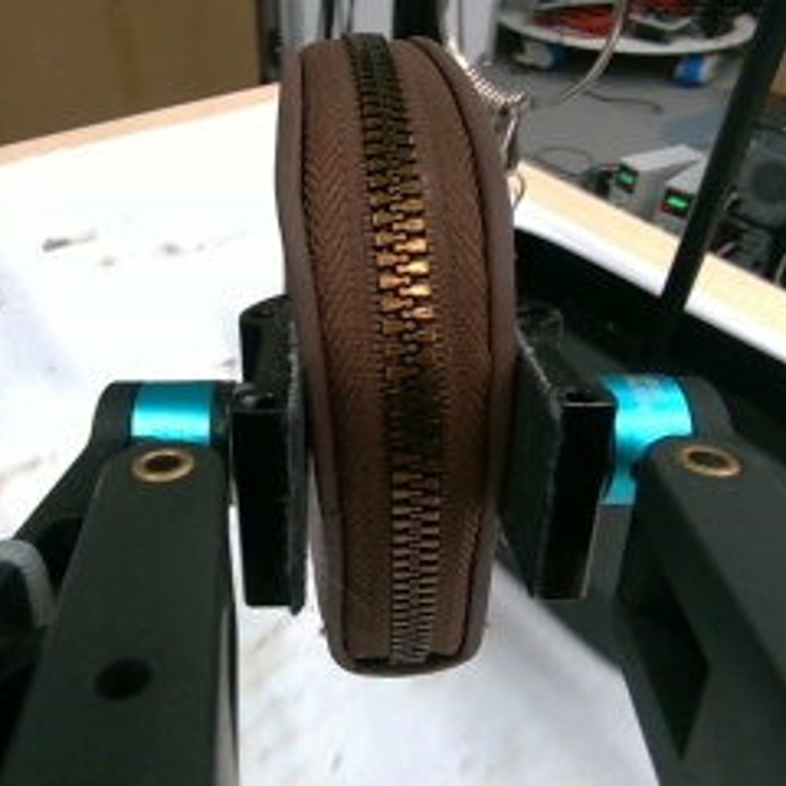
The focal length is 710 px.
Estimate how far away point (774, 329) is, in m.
0.397
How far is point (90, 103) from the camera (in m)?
1.775
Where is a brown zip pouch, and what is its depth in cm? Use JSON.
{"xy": [388, 155], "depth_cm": 8.9}
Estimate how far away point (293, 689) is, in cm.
22.8
